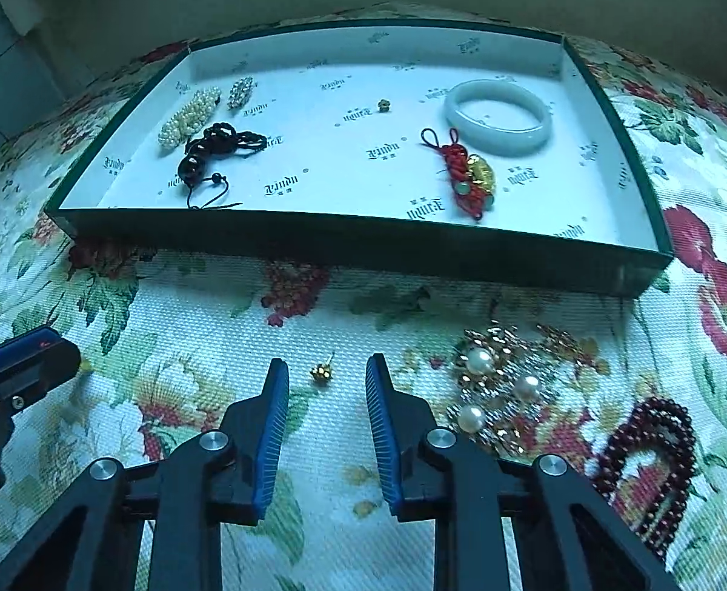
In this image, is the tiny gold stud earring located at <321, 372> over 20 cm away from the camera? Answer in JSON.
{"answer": false}
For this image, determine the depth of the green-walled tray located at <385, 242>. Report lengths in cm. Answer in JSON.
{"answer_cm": 14}
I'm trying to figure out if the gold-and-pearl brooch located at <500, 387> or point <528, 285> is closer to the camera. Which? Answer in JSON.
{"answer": "gold-and-pearl brooch located at <500, 387>"}
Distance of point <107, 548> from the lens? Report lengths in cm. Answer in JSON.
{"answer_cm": 4}
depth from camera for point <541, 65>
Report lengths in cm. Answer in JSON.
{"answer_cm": 23}
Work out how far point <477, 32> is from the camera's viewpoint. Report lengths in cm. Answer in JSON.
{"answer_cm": 22}
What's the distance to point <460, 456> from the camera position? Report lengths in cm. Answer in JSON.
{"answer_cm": 7}
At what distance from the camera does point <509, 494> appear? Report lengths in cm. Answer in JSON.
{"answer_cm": 7}
